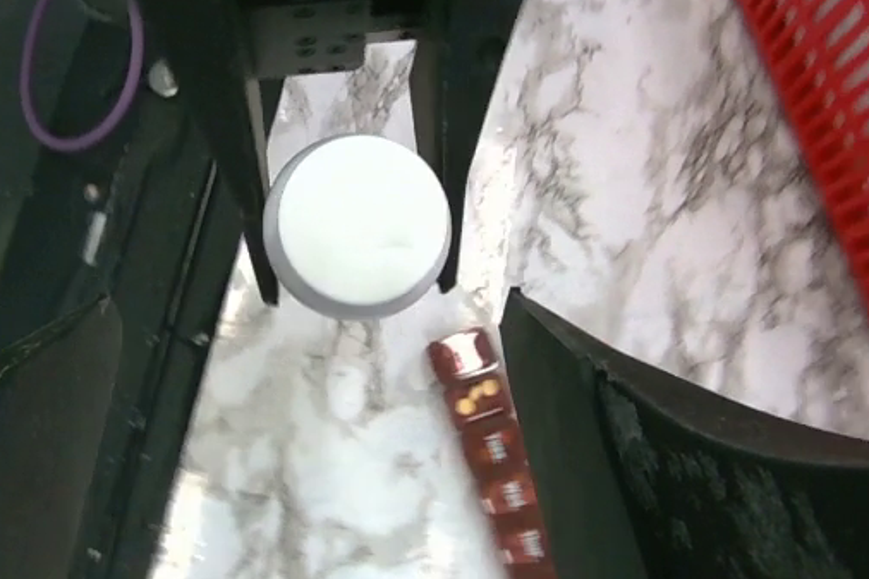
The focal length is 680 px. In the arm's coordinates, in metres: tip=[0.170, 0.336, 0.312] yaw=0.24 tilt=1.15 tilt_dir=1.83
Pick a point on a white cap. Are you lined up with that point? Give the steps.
White cap: at (356, 220)
Going straight down, the gripper lands at: (343, 388)
Offset right in the picture: about 0.010 m
Offset up in the picture: about 0.021 m
Picture right, in the arm's axes = (cos(yaw), sin(yaw)) = (cos(0.24), sin(0.24)) = (0.971, 0.238)
Picture up, in the arm's axes = (-sin(yaw), cos(yaw)) = (-0.238, 0.971)
Move = offset right * picture right + offset up * picture up = 0.010 * (0.971, 0.238) + 0.021 * (-0.238, 0.971) = (0.005, 0.023) m
Goal = tip + move = (0.170, 0.336) + (0.005, 0.023) = (0.175, 0.359) m
Distance to move = sqrt(0.005^2 + 0.023^2) = 0.024 m
Lined up (within 0.02 m)? 0.024 >= 0.02, so no
